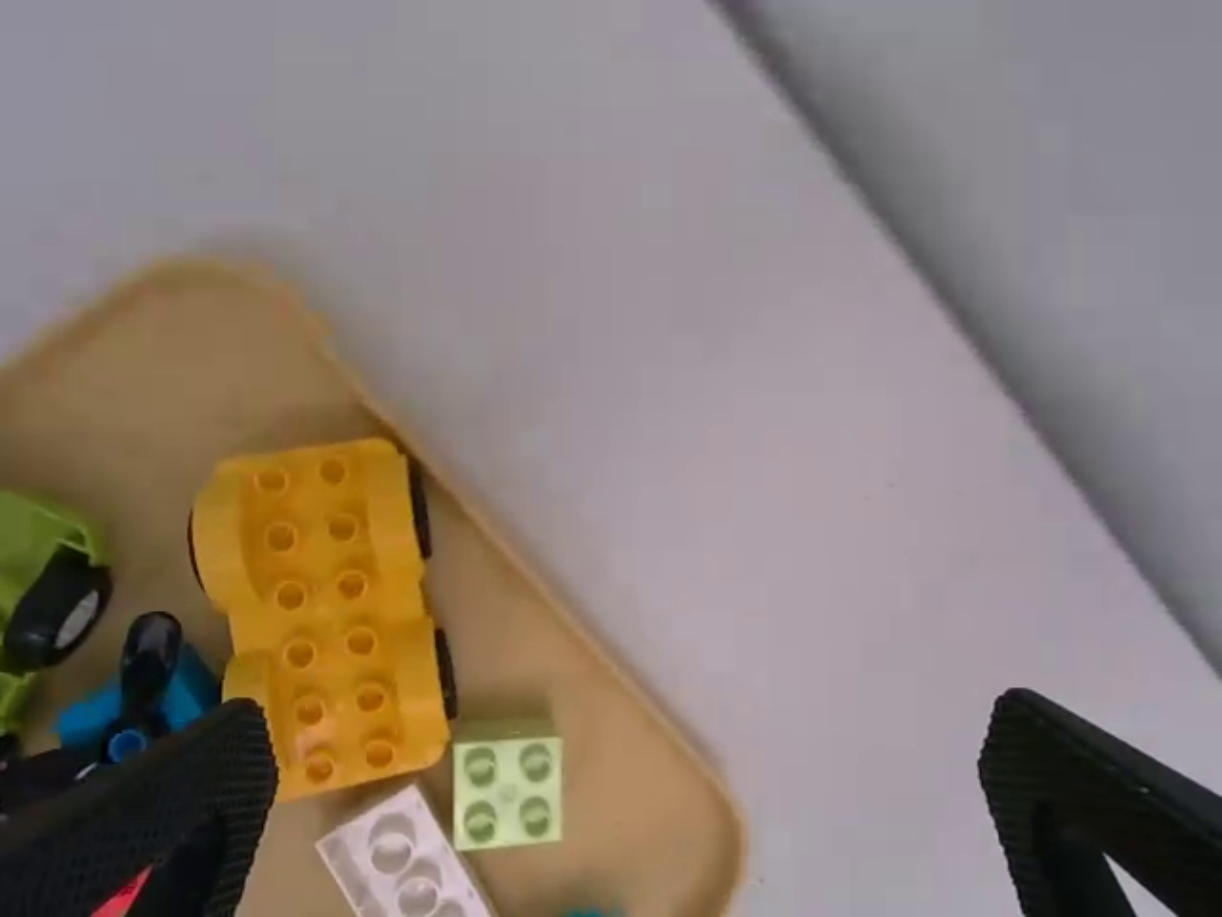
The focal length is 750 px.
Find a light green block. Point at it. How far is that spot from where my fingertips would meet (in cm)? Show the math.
Where the fingertips would meet: at (631, 736), depth ~ 9.5 cm
Light green block: at (510, 788), depth ~ 22.4 cm
Ahead = object depth - fingertip depth = 22.4 - 9.5 = 12.9 cm
Right of the fingertips ~ -3.6 cm
Down from the fingertips ~ 6.3 cm
Straight-line distance = sqrt(ahead**2 + right**2 + down**2) = sqrt(12.9**2 + (-3.6)**2 + 6.3**2) = 14.8 cm
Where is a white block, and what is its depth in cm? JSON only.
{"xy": [405, 862], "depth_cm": 22.2}
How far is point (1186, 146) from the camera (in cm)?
19.5
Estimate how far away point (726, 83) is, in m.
0.268
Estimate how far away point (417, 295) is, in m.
0.243
